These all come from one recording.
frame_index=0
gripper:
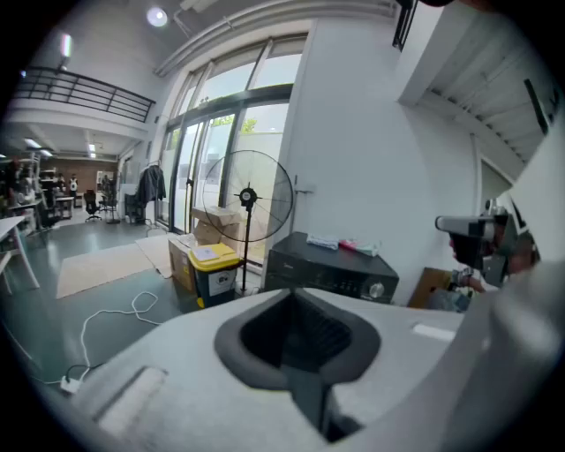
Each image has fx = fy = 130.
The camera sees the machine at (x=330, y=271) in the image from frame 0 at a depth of 49.8 cm.
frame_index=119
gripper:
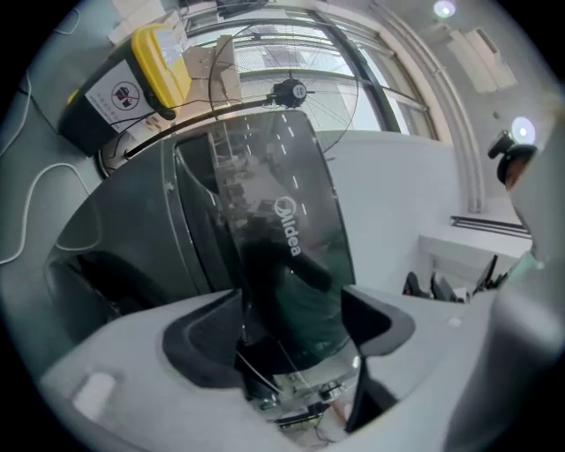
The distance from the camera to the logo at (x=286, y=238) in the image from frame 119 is 10.0 cm.
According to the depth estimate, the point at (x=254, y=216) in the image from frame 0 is 132.1 cm from the camera.
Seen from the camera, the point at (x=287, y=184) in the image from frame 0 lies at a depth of 120.0 cm.
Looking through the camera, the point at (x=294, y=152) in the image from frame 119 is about 10.3 cm away.
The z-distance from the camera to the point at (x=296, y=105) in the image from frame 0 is 114.7 cm.
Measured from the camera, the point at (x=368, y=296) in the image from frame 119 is 6.2 cm away.
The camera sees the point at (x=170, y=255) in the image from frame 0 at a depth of 117.0 cm.
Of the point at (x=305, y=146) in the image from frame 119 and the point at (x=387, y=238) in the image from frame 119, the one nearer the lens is the point at (x=305, y=146) in the image from frame 119.
